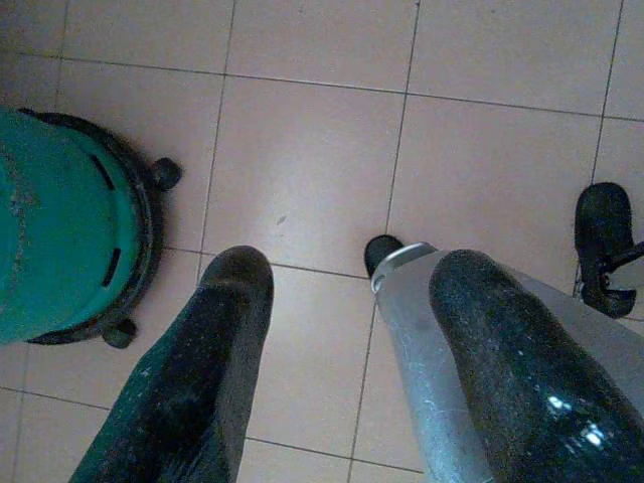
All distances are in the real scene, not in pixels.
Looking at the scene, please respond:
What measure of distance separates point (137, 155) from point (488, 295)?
0.687 metres

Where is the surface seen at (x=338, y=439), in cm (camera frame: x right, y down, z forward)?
(2.2, 32.6, 65.9)

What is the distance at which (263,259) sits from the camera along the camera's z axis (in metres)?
0.099

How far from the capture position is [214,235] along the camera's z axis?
2.141ft

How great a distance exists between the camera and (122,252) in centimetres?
54.5

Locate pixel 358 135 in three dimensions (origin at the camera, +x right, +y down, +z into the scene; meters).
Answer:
(0.051, -0.162, 0.621)

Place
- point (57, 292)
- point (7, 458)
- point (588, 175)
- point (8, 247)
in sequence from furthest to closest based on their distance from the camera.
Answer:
1. point (7, 458)
2. point (588, 175)
3. point (57, 292)
4. point (8, 247)

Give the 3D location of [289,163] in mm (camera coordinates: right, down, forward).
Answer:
(-57, -120, 634)

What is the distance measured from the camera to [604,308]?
55.1cm

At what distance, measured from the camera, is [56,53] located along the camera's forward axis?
66.4cm

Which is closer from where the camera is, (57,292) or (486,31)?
(57,292)

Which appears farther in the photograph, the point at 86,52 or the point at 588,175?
the point at 86,52

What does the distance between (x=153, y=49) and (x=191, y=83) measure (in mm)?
82

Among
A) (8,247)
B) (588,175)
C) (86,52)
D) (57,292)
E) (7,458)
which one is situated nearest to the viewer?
(8,247)

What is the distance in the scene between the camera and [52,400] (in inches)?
27.46

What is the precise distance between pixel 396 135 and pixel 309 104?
0.144 m

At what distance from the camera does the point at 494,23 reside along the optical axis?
1.939ft

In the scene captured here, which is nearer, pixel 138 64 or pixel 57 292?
pixel 57 292

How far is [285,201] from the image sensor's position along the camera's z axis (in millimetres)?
637

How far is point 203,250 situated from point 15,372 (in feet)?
1.354

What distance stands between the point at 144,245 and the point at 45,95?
1.094ft

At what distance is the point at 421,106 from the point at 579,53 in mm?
236

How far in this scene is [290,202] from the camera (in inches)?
25.05
